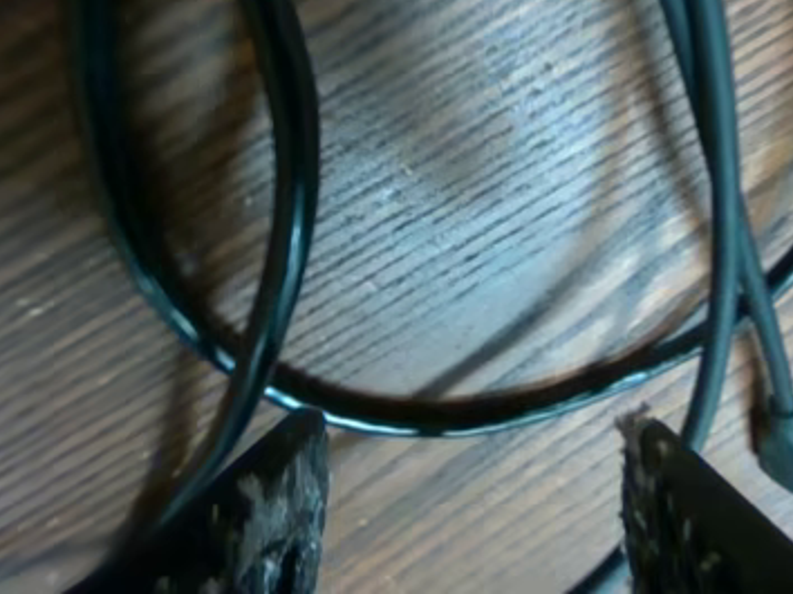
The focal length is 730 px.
lateral correction for the small plug:
7.0 cm to the right
end effector to the small plug axial:
5.5 cm
